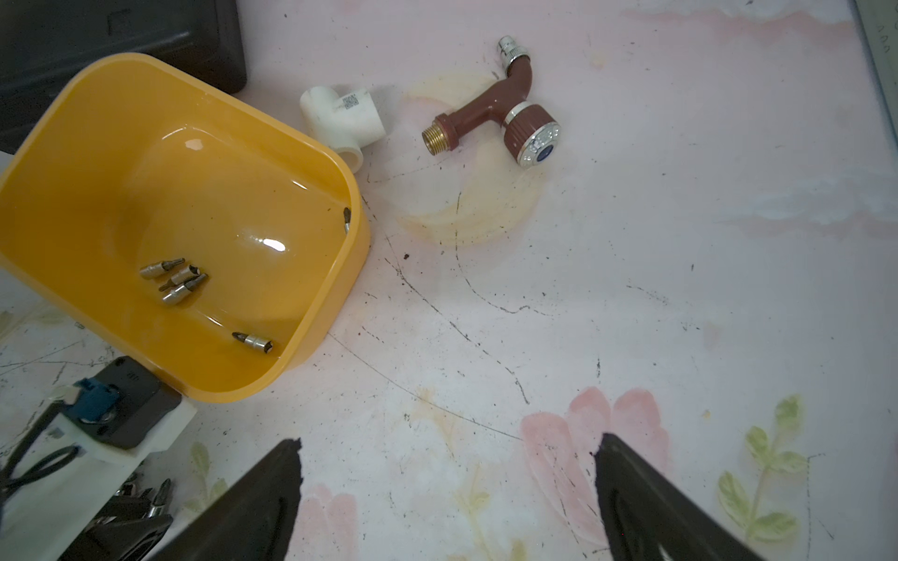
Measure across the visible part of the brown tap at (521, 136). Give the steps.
Actual span ≈ 7.3 cm
Edge pixels: (475, 98), (546, 157)
Span in pixels = √((546 - 475)² + (157 - 98)²) = 92 px
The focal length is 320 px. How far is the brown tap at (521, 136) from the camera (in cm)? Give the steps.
Depth = focal length · actual span / span in pixels = 320 · 7.3 / 92 = 25.4 cm
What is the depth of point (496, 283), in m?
0.250
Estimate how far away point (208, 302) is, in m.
0.258
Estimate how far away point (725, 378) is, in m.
0.229
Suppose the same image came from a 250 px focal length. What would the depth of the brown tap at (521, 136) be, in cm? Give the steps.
Depth = focal length · actual span / span in pixels = 250 · 7.3 / 92 = 19.8 cm
